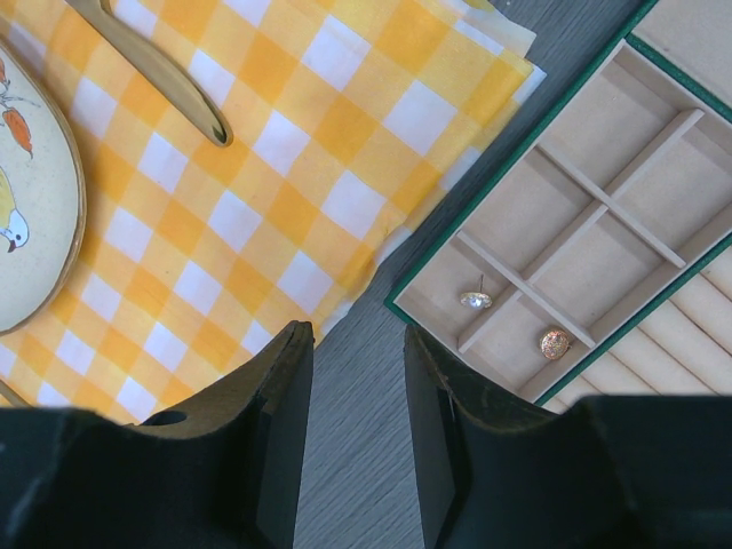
Would moving the gripper left take it toward the green jewelry box at column 609, row 208? Yes or no?
no

So if the green jewelry box at column 609, row 208 were to go to where the yellow checked cloth at column 361, row 105 is, what's that move in the camera's left/right, up/down and forward/back? Give it in inches.
left by 4.2, up by 2.0, forward by 0.8

